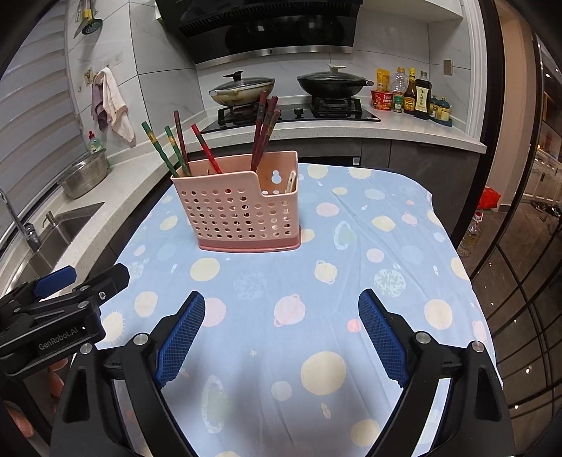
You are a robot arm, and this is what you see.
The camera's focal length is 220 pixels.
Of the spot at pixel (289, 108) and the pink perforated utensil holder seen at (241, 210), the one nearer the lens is the pink perforated utensil holder seen at (241, 210).
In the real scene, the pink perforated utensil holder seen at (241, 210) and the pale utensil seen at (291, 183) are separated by 87 mm, point to point.
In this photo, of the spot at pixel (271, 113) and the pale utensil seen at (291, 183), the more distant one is the pale utensil seen at (291, 183).
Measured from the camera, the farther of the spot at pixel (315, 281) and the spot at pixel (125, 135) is the spot at pixel (125, 135).
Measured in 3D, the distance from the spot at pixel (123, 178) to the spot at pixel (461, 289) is 945 mm.
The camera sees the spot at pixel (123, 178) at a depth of 587 mm.
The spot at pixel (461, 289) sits 252 mm from the camera.
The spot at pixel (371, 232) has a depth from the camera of 365 mm.
